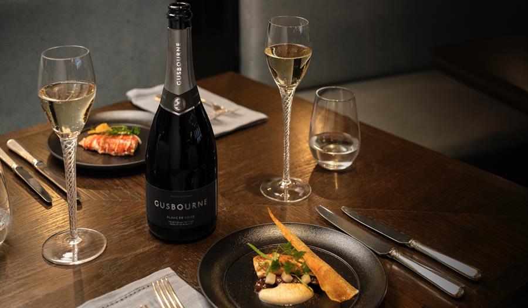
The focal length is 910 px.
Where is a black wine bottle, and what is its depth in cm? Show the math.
Location: (180, 148)
Edges: (180, 2), (182, 241)
Apparent size = sqrt((182 - 180)^2 + (241 - 2)^2) = 239 px
Actual size: about 29.5 cm
Depth = focal length * actual size / apparent size = 910 * 29.5 / 239 = 112.3 cm
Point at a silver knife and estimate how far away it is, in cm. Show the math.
Location: (394, 253)
Edges: (315, 208), (463, 293)
Apparent size = sqrt((463 - 315)^2 + (293 - 208)^2) = 171 px
Actual size: about 20.9 cm
Depth = focal length * actual size / apparent size = 910 * 20.9 / 171 = 111.2 cm
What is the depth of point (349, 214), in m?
1.21
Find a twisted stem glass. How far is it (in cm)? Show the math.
Location: (287, 81)
Edges: (287, 16), (287, 202)
Apparent size = 202 - 16 = 186 px
Actual size: about 24.9 cm
Depth = focal length * actual size / apparent size = 910 * 24.9 / 186 = 121.8 cm
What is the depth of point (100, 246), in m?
1.13
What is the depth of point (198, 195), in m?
1.11
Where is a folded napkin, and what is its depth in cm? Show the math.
Location: (217, 123)
Edges: (127, 92), (264, 120)
Apparent size = sqrt((264 - 127)^2 + (120 - 92)^2) = 140 px
Actual size: about 23.6 cm
Depth = focal length * actual size / apparent size = 910 * 23.6 / 140 = 153.4 cm
